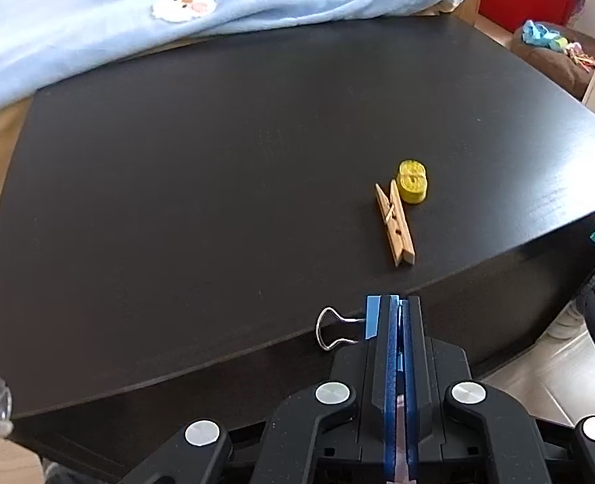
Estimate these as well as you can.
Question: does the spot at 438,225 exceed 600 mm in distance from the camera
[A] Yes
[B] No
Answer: [B] No

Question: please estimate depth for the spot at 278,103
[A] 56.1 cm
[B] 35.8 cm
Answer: [B] 35.8 cm

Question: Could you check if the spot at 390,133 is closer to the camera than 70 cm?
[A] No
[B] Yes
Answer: [B] Yes

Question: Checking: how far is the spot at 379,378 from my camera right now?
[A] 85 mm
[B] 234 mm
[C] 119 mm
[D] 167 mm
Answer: [A] 85 mm

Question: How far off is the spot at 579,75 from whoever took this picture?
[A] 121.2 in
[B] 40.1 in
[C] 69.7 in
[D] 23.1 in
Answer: [B] 40.1 in

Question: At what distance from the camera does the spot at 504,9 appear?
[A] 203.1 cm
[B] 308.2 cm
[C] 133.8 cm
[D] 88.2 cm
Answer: [C] 133.8 cm

